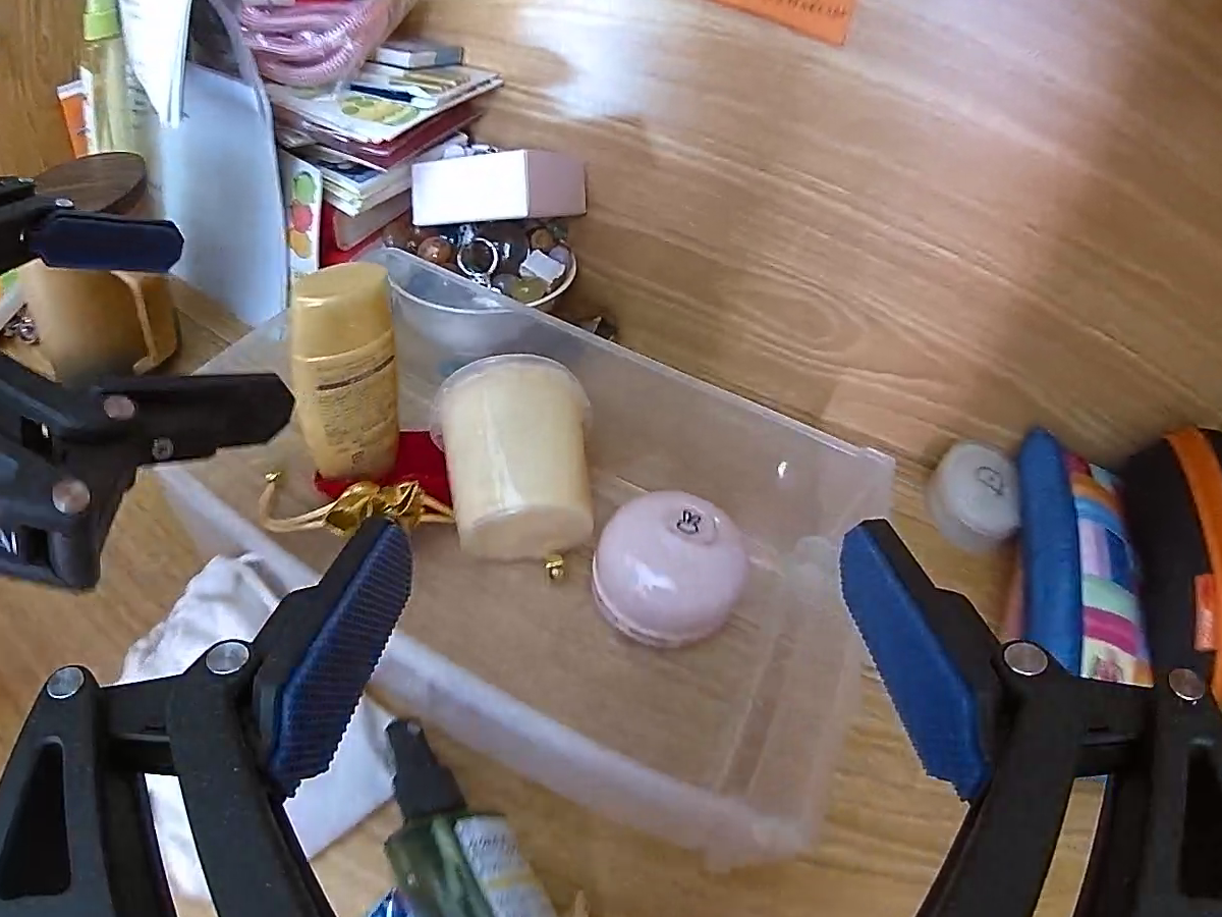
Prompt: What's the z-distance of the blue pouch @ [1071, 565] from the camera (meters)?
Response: about 0.225 meters

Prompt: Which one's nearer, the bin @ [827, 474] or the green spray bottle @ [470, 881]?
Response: the green spray bottle

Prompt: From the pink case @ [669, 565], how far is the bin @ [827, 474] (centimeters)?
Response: about 7.8 centimeters

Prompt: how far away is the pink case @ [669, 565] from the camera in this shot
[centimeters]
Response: about 22.0 centimeters

